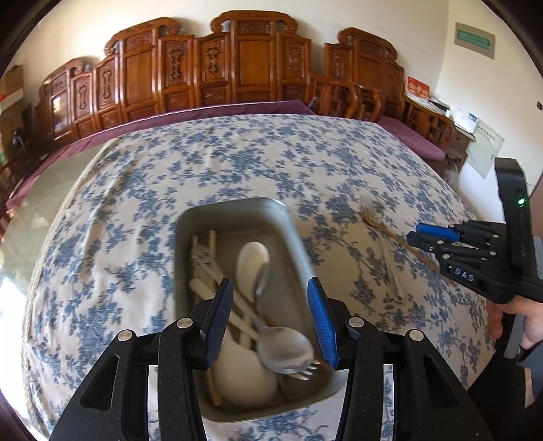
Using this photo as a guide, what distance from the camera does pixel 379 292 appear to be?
0.732 ft

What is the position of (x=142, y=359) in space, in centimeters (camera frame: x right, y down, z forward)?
(-5.2, 5.1, 6.0)

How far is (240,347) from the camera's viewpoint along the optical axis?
0.527ft

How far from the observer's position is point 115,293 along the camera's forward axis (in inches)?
7.65

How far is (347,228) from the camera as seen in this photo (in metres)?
0.29

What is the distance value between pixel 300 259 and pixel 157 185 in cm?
28.5

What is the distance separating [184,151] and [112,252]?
27.7cm

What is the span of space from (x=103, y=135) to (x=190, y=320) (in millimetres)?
1365

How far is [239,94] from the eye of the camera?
1.04 meters

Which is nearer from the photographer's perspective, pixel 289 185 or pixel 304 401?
pixel 304 401

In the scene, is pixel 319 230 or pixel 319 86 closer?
pixel 319 230

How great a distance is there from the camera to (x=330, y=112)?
89.1 centimetres

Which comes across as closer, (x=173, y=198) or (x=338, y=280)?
(x=338, y=280)

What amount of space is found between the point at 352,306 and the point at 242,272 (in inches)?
5.05

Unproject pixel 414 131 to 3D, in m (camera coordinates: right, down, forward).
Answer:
(1.045, -0.729, 1.133)

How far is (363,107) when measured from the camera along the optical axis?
0.81m

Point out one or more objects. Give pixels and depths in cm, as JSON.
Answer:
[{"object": "pale utensil", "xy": [389, 271], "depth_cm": 24.3}, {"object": "purple cloth strip", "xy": [237, 109], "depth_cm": 97.0}, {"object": "white spoon", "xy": [253, 257], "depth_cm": 22.3}, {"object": "grey tray", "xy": [237, 207], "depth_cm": 23.8}, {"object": "fork", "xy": [368, 212], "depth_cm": 31.7}, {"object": "metal spoon", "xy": [281, 348], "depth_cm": 15.3}]

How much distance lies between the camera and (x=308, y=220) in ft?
0.96
